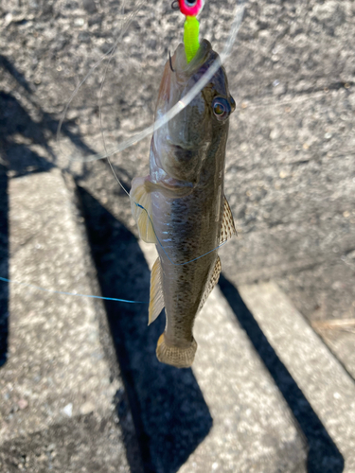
distance camera to the yellow-green lure body at <191, 37> - 5.7 inches
farther of the point at <185, 76> and the point at <214, 189> - The point at <214, 189>
distance from camera to the point at <202, 132> - 6.7 inches
the point at <170, 288> z-depth - 8.5 inches
est. distance the point at <170, 288> to the yellow-green lure body at <191, 37> - 5.3 inches
measured distance the point at <214, 189> to the point at <202, 132> - 1.2 inches
